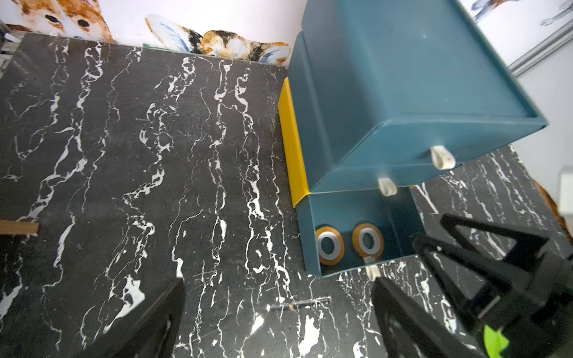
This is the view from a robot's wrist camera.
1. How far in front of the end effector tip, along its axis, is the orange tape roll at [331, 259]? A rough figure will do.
About 159 mm.
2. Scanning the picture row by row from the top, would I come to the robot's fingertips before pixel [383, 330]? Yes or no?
Yes.
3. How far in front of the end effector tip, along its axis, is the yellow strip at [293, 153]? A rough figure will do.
About 233 mm.
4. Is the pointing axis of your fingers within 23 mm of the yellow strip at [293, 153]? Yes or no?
No.
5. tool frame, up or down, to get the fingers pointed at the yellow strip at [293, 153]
Down.
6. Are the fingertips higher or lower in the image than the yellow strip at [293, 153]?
Lower.
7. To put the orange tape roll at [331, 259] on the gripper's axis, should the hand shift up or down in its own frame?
Down.
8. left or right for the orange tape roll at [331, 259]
Right.
